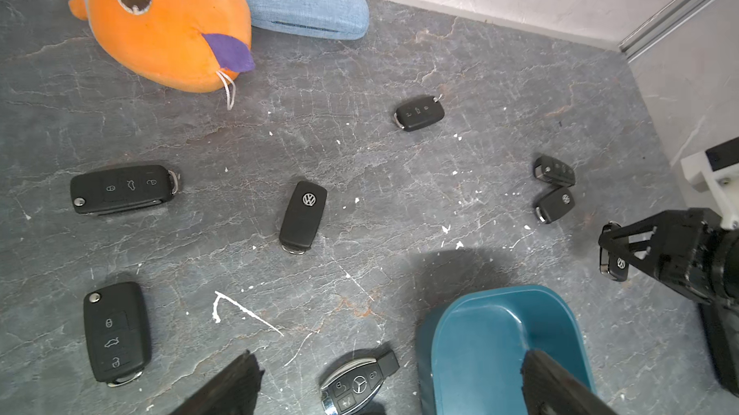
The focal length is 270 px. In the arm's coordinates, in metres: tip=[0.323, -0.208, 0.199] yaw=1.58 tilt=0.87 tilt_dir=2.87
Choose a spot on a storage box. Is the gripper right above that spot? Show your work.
Storage box: at (473, 363)
Where the gripper would land: (330, 342)
Offset right in the picture: about 0.152 m
Offset up in the picture: about -0.022 m
Picture right, in the arm's axes = (cos(yaw), sin(yaw)) = (cos(1.58), sin(1.58)) = (-0.009, 1.000)
Picture up, in the arm's axes = (-sin(yaw), cos(yaw)) = (-1.000, -0.009)
Move = offset right * picture right + offset up * picture up = 0.152 * (-0.009, 1.000) + (-0.022) * (-1.000, -0.009) = (0.021, 0.152) m
Goal = tip + move = (0.323, -0.208) + (0.021, 0.152) = (0.344, -0.056) m
Distance to move = sqrt(0.021^2 + 0.152^2) = 0.153 m
Lined up (within 0.02 m)? 0.153 >= 0.02, so no
